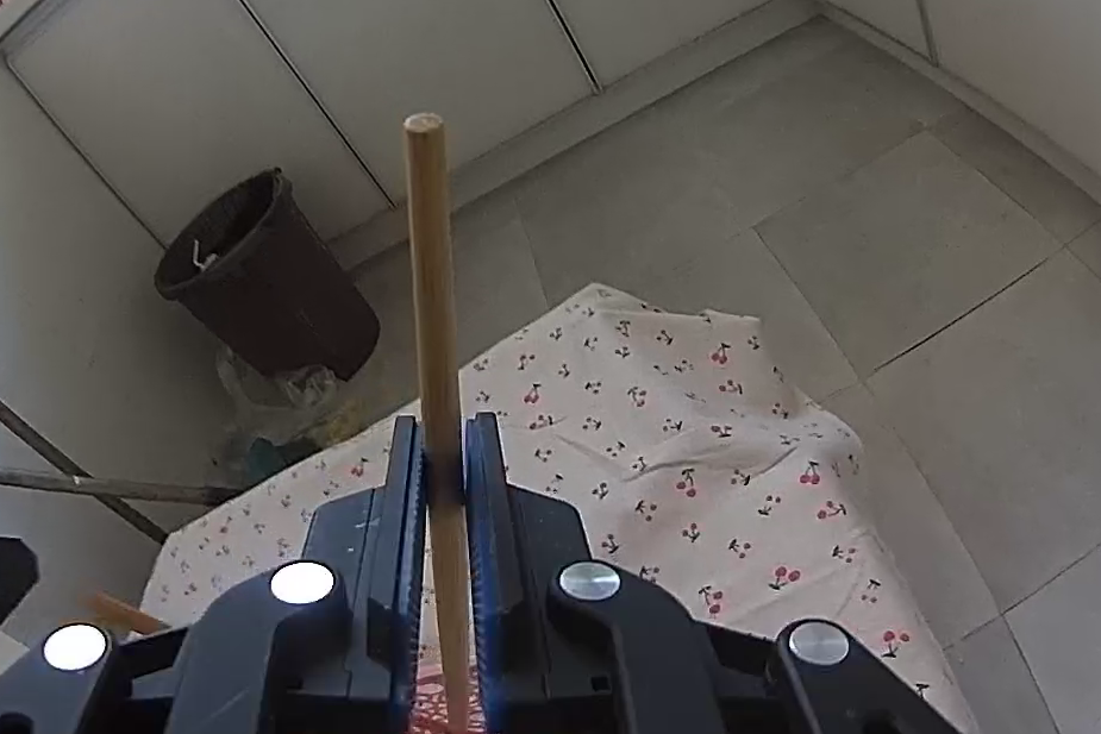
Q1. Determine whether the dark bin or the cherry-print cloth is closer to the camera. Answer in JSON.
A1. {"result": "cherry-print cloth"}

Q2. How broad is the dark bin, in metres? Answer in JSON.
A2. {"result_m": 0.214}

